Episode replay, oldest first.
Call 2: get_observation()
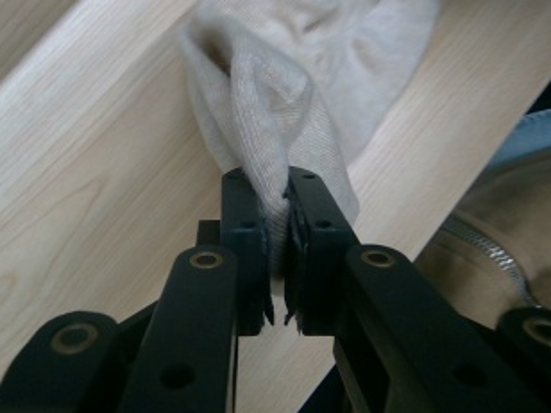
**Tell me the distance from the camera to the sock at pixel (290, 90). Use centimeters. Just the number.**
13.1

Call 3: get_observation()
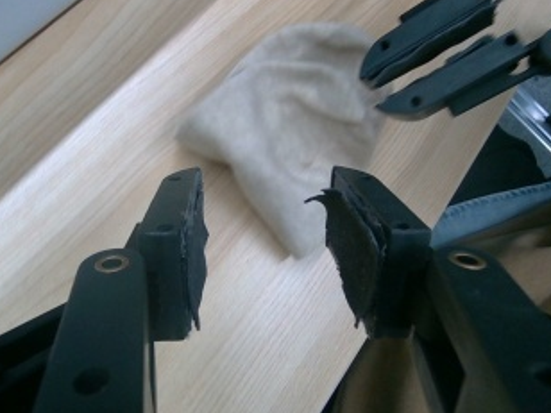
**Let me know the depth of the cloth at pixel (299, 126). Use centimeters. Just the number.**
20.8

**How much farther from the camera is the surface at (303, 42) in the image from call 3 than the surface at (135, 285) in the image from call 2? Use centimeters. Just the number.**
6.4

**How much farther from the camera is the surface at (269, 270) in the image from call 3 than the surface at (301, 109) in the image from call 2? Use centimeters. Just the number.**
5.5

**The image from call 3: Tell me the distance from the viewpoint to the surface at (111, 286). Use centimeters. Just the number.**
6.6

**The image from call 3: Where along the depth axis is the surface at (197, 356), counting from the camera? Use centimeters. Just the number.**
17.2

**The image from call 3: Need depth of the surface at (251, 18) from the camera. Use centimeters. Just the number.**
21.7

